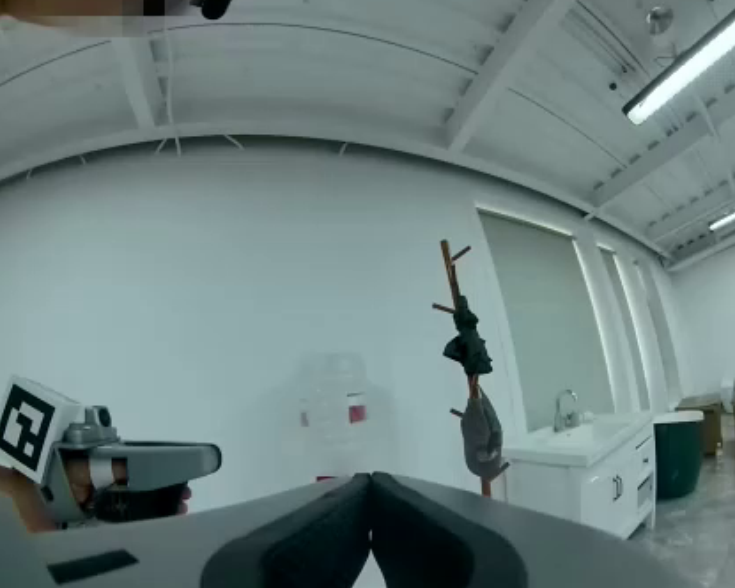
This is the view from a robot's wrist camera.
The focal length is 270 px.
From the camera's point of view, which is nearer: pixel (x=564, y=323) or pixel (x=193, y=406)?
pixel (x=193, y=406)
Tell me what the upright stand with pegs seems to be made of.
Brown wood
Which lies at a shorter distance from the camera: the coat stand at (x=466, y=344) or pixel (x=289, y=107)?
coat stand at (x=466, y=344)
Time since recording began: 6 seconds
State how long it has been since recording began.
6 seconds
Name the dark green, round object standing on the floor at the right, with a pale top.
It looks like a dark green bin or tub with a pale rim or lid.
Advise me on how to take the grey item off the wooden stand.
Grip the grey item near where it hangs and lift it gently off its peg, so that the slim stand doesn't tip over.
